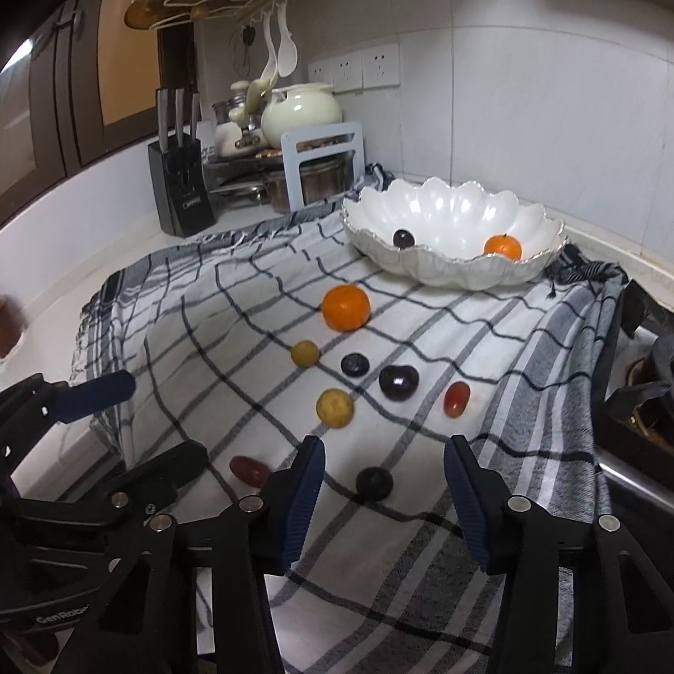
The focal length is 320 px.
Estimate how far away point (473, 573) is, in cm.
13.6
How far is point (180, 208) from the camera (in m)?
0.500
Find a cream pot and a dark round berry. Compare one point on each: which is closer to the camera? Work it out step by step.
Cream pot: pixel (301, 109), depth ≈ 42.7 cm
Dark round berry: pixel (375, 483), depth ≈ 17.8 cm
Comparison: 17.8 < 42.7
Answer: dark round berry
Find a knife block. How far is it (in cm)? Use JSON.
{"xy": [180, 176], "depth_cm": 45.7}
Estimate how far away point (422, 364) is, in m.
0.260
